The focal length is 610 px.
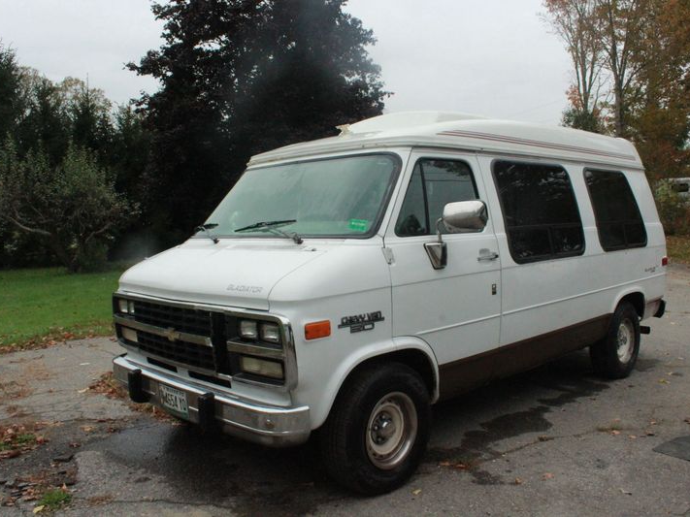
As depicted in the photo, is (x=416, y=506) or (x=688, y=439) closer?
(x=416, y=506)

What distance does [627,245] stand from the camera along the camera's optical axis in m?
6.34

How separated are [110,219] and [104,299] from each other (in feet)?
33.5

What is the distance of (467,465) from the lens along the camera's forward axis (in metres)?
4.30

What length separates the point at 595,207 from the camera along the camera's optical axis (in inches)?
235

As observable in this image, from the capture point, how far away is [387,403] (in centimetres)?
396

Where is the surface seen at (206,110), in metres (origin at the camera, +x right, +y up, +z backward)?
(-4.94, 5.29, -21.82)

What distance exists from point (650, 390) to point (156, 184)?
793 inches

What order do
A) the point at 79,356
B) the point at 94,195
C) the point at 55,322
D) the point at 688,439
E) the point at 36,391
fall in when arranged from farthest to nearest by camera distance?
the point at 94,195 → the point at 55,322 → the point at 79,356 → the point at 36,391 → the point at 688,439

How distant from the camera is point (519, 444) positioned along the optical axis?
467 centimetres

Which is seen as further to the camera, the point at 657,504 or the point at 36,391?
the point at 36,391

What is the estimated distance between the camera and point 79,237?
75.5ft

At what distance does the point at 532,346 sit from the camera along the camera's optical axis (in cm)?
511

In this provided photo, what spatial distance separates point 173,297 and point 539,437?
3.02m

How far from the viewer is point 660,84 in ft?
86.0

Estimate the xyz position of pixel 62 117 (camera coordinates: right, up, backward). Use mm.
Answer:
(-14086, 7022, -30750)

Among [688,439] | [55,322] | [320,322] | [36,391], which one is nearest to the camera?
[320,322]

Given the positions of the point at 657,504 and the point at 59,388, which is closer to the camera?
the point at 657,504

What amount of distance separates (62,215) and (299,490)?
20880mm

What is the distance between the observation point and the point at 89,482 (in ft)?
13.8

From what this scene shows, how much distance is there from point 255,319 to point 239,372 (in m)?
0.37

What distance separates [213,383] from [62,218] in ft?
68.8

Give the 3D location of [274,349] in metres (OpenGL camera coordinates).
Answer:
(-0.39, -0.51, -3.39)
